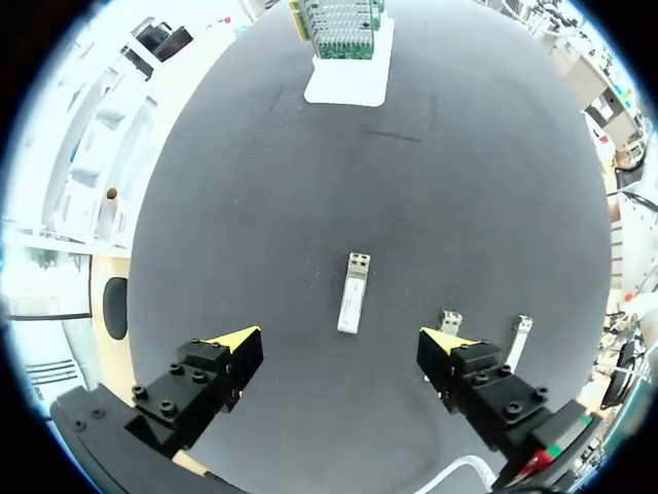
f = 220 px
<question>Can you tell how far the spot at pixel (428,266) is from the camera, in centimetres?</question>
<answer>15.0 cm.</answer>
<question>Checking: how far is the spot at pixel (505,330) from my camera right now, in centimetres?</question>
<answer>13.3 cm.</answer>
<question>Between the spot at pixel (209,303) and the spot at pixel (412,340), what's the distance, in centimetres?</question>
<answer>17.6 cm.</answer>
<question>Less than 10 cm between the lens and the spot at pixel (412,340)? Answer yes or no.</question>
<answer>No.</answer>
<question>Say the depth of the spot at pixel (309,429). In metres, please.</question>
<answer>0.143 m.</answer>
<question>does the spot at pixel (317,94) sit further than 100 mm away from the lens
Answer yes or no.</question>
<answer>Yes.</answer>
